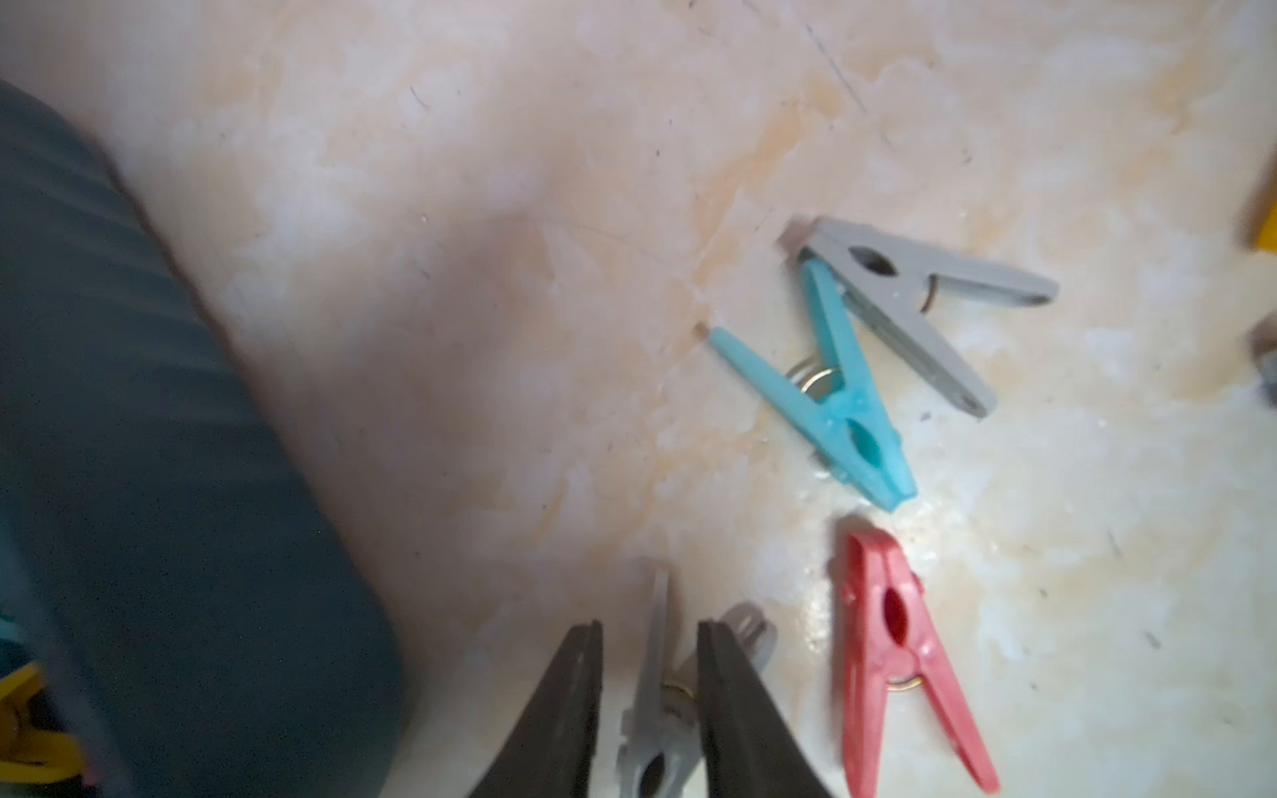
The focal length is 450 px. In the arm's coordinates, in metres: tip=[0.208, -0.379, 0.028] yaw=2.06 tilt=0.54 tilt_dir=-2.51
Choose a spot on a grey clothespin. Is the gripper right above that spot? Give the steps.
Grey clothespin: pixel (888, 270)
Spot straight below the gripper: (651, 612)
Offset right in the image ≈ 0.060 m
Offset up in the image ≈ 0.079 m
Image right, in the arm's axes = (cos(yaw), sin(yaw)) = (cos(2.06), sin(2.06)) = (-0.470, 0.883)
Image up, in the arm's axes = (-sin(yaw), cos(yaw)) = (-0.883, -0.470)
Move = offset right × image right + offset up × image up = 0.060 × (-0.470, 0.883) + 0.079 × (-0.883, -0.470) = (-0.098, 0.016) m
New position = tip + move = (0.208, -0.379) + (-0.098, 0.016) = (0.110, -0.363) m
Length of the move = √((-0.098)² + 0.016²) = 0.099 m
Lined up (within 0.02 m)? 0.099 ≥ 0.02, so no
